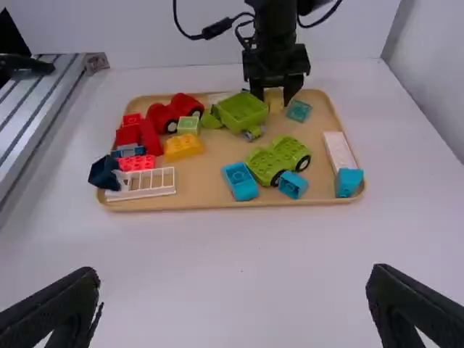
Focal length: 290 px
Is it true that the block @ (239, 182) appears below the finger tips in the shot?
no
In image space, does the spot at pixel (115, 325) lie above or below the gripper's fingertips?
below
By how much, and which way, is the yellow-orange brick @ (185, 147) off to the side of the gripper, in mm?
left: 75 millimeters
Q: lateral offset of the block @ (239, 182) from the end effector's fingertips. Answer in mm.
right: 7 millimeters
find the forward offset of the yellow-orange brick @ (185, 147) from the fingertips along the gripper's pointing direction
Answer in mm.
343 millimeters
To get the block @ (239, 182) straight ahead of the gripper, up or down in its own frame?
down
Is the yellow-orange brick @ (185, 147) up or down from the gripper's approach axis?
down
